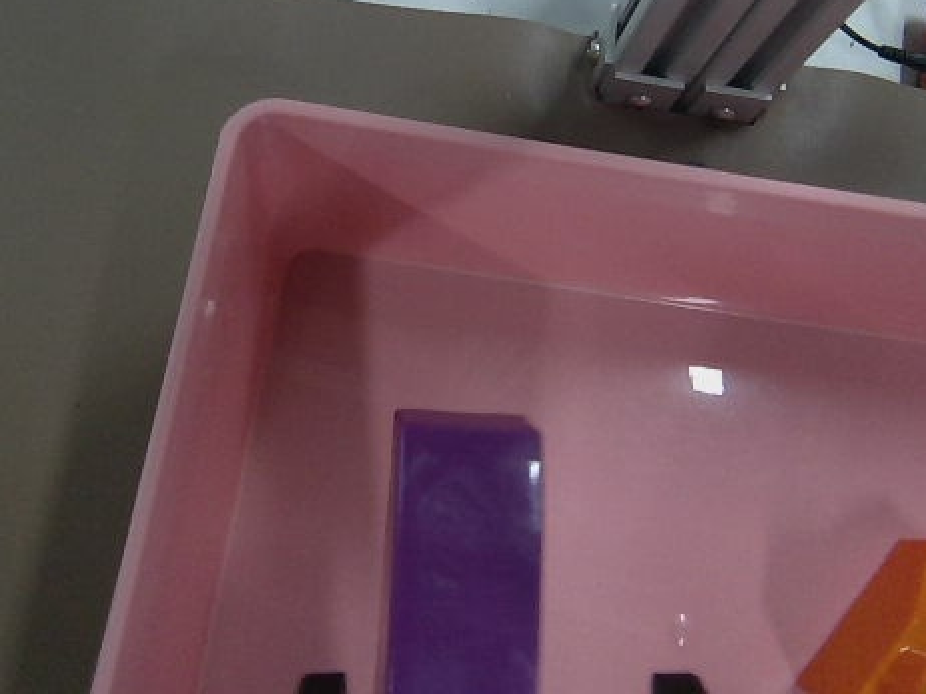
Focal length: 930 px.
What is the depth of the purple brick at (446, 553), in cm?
28.5
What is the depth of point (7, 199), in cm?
34.0
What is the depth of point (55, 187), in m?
0.34
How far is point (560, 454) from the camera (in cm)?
32.5
